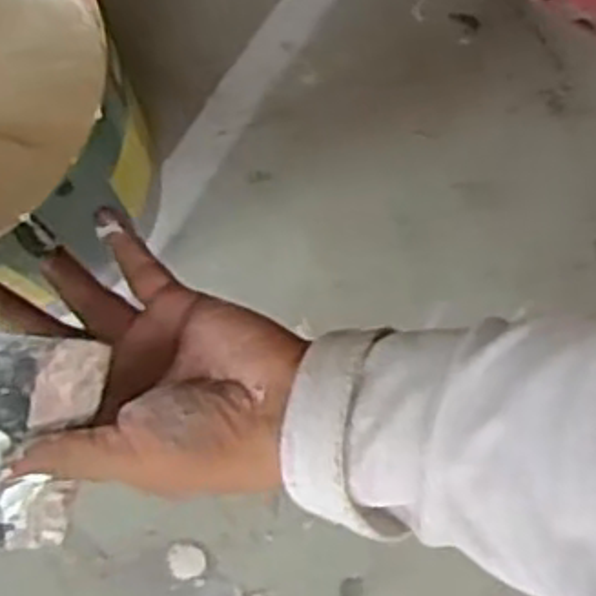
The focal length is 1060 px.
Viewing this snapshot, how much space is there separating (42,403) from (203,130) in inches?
10.54

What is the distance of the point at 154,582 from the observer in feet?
2.024

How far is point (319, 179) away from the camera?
64.2 cm

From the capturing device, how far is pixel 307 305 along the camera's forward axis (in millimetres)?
629

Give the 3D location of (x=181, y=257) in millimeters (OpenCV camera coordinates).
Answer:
(-67, -24, 631)

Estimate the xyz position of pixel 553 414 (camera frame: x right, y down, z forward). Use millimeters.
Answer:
(84, 38, 340)

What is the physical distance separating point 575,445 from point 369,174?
33.4 cm

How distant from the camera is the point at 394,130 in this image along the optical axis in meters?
0.644

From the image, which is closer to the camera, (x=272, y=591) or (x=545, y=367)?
(x=545, y=367)

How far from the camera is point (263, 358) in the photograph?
411 mm

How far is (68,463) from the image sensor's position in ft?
1.380

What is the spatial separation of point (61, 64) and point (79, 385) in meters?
0.236

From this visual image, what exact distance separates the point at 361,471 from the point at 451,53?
0.347 m

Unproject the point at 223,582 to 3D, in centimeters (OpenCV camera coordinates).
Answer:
(-4.1, 16.1, 61.3)

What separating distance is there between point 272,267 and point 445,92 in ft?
0.501

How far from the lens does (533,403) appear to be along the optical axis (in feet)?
1.128

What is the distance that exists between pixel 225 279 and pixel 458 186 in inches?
6.00

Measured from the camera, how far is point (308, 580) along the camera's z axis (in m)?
0.612

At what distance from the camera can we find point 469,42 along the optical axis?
25.67 inches
